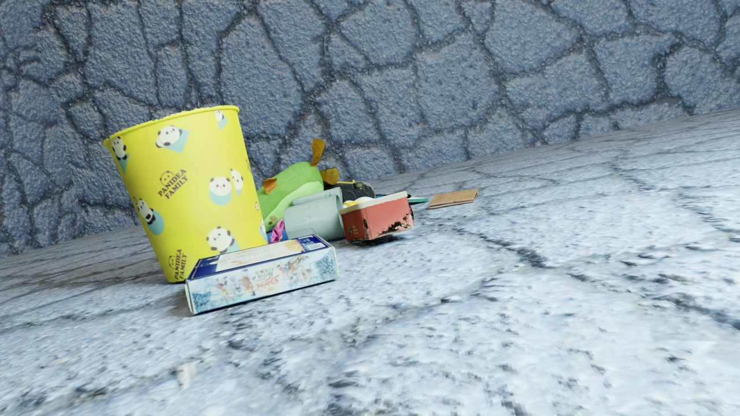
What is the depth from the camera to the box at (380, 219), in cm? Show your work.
Edge pixels: (343, 227), (410, 208)
Real size across the view ≈ 11.9 cm
Size in the image = √((410 - 343)² + (227 - 208)²) = 70 px
Focal length ≈ 530 px
Distance from the camera = focal length · real size / size in the image = 530 · 11.9 / 70 = 90.1 cm
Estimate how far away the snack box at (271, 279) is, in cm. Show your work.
Edge pixels: (185, 290), (335, 252)
Real size across the view ≈ 21.1 cm
Size in the image = √((335 - 185)² + (290 - 252)²) = 155 px
Distance from the camera = focal length · real size / size in the image = 530 · 21.1 / 155 = 72.1 cm
